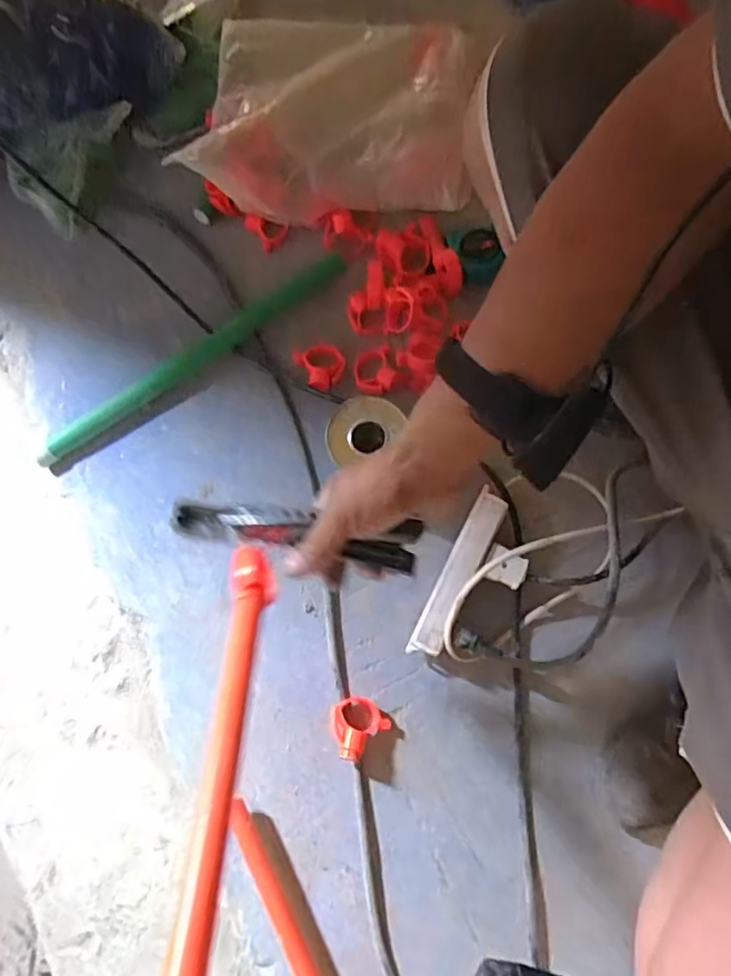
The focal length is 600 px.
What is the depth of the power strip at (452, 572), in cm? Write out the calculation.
Edges: (496, 495), (422, 652)
Physical span parallel to the image plane ≈ 17.3 cm
Span in the image = √((496 − 422)² + (652 − 495)²) = 174 px
Depth = focal length × physical span / span in the image = 600 × 17.3 / 174 = 59.7 cm
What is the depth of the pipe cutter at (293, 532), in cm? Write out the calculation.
Edges: (170, 520), (415, 541)
Physical span parallel to the image plane ≈ 18.0 cm
Span in the image = √((415 − 170)² + (541 − 520)²) = 246 px
Depth = focal length × physical span / span in the image = 600 × 18.0 / 246 = 43.9 cm
